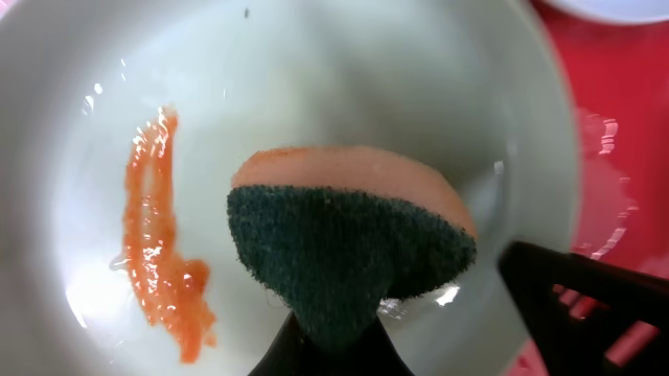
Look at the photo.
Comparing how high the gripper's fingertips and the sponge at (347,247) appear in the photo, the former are lower.
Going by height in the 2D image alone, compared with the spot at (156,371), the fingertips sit higher.
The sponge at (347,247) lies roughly 0.036 metres from the fingertips.
